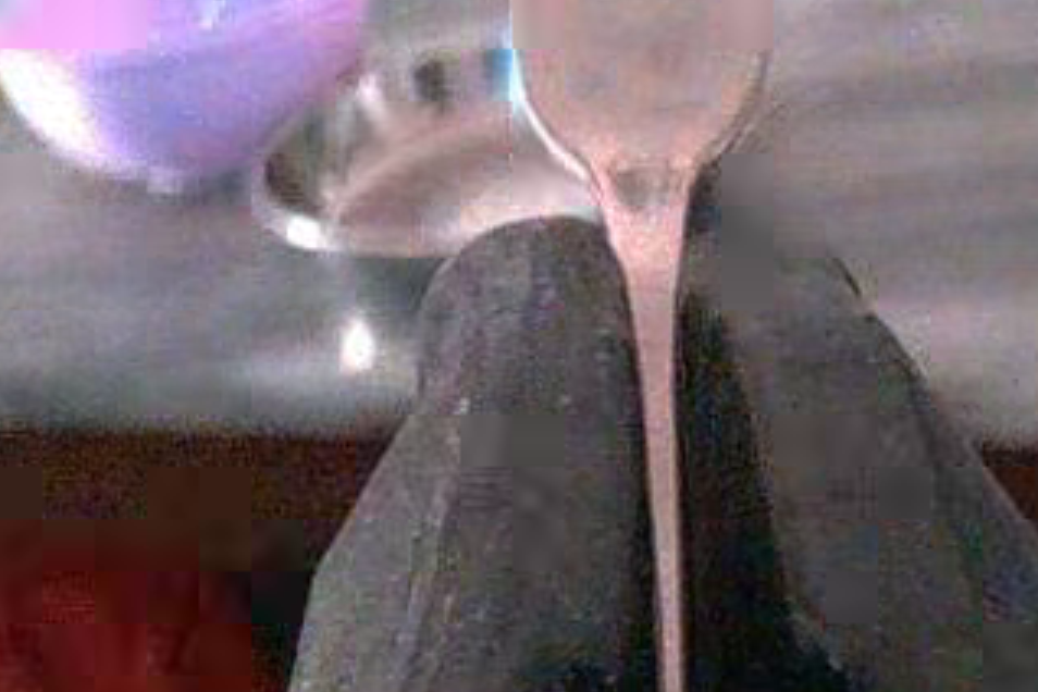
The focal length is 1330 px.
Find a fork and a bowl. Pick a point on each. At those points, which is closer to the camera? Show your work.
Fork: pixel (641, 31), depth ≈ 11.3 cm
Bowl: pixel (161, 63), depth ≈ 41.4 cm
Comparison: 11.3 < 41.4
Closer: fork
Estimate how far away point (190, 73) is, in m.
0.421
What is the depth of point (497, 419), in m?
0.070
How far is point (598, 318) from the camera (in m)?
0.082
